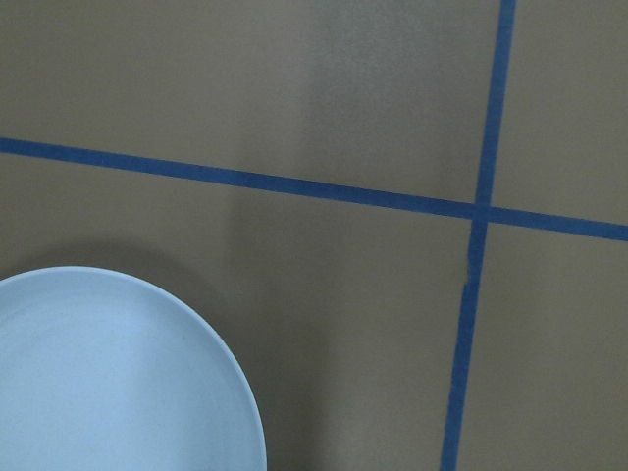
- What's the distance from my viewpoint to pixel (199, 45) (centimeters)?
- About 29.8 centimeters.
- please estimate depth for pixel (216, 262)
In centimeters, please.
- About 29.2 centimeters.
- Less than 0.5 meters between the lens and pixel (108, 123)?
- Yes.
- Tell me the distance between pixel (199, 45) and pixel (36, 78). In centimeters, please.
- About 11.1 centimeters.
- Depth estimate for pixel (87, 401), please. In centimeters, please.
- About 28.7 centimeters.
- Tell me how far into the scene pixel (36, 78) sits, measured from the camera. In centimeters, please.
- About 30.1 centimeters.
